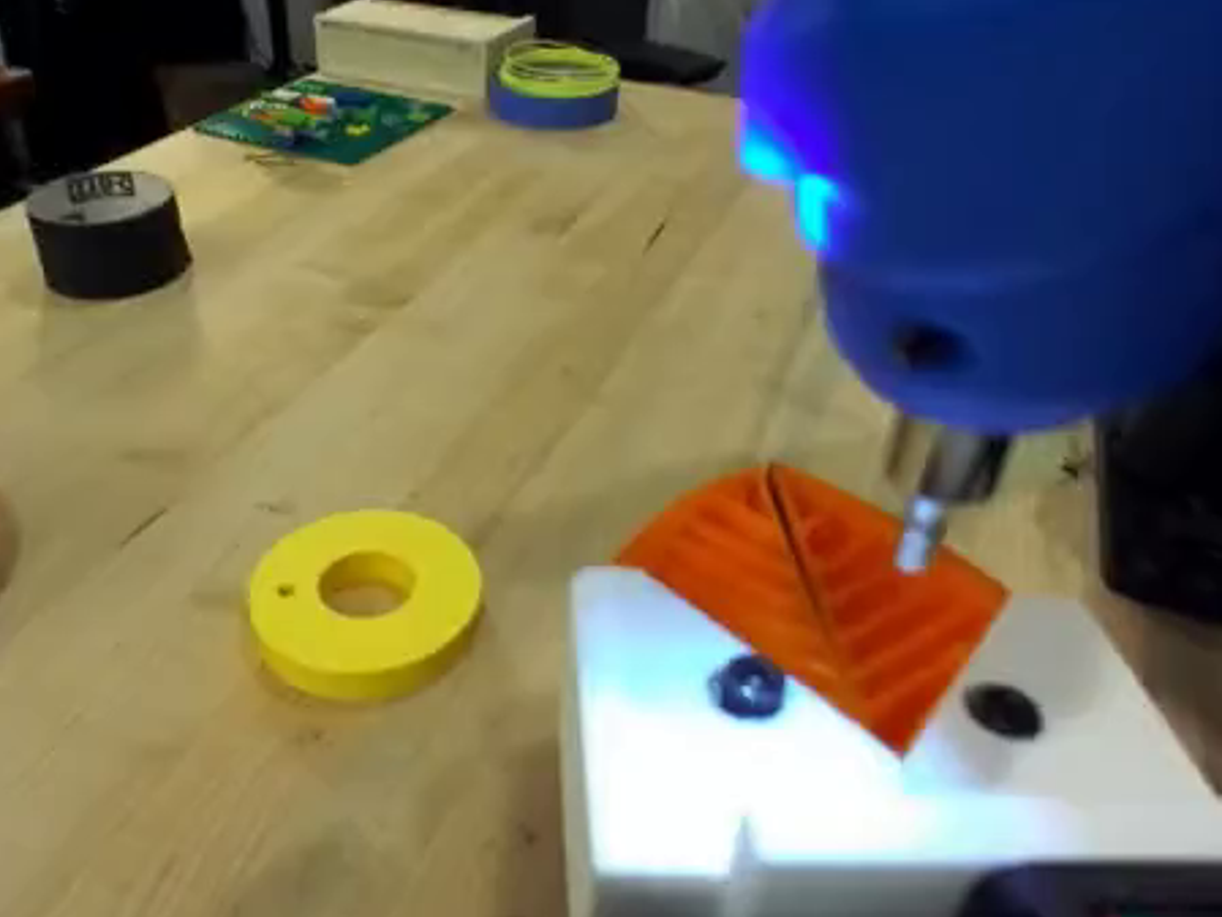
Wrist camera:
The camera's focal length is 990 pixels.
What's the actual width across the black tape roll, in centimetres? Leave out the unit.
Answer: 8.0
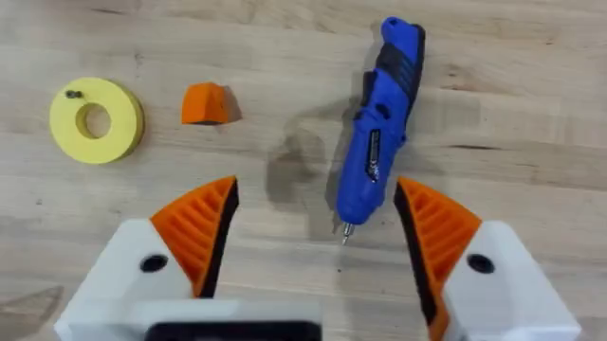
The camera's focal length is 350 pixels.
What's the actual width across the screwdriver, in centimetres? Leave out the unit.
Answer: 5.2
